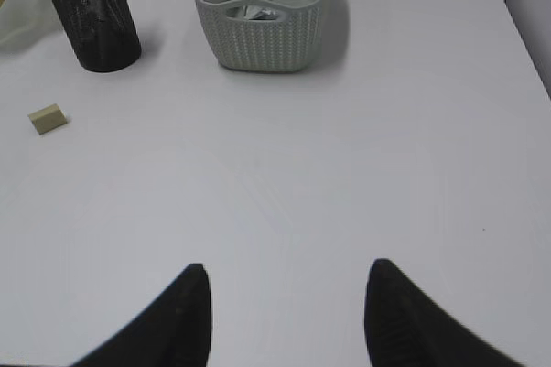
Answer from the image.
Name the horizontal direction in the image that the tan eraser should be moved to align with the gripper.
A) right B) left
A
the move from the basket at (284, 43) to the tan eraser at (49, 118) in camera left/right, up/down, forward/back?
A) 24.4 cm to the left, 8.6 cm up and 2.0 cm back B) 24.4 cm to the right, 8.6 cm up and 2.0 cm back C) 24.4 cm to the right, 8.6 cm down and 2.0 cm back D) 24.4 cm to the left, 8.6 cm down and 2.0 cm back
D
